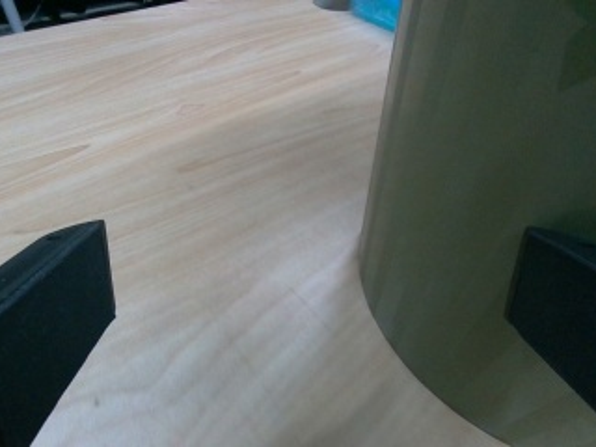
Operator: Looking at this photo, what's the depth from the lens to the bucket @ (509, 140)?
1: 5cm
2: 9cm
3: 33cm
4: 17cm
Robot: 2
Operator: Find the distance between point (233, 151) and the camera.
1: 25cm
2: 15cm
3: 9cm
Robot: 1
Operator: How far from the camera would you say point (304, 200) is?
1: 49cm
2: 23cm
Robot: 2
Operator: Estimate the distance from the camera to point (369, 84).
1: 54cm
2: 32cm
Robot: 2
